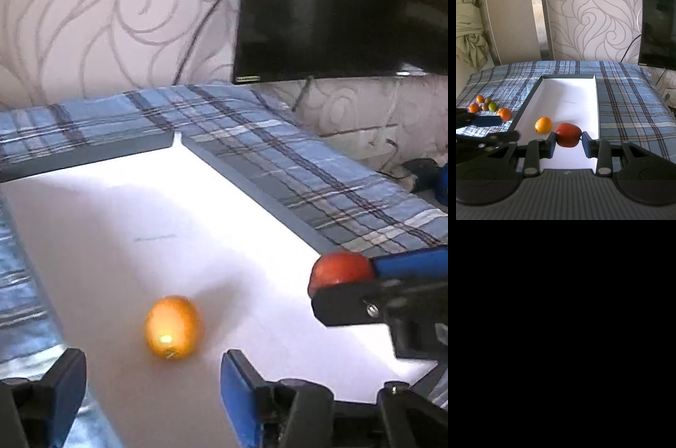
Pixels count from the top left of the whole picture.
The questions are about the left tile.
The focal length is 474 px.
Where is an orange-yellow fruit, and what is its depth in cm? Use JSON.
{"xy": [171, 326], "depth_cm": 24.8}
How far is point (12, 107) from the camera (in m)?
0.66
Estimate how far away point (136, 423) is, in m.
0.23
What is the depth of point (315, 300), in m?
0.20
